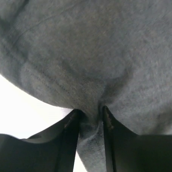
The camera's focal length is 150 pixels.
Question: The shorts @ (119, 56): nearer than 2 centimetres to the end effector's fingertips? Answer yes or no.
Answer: no

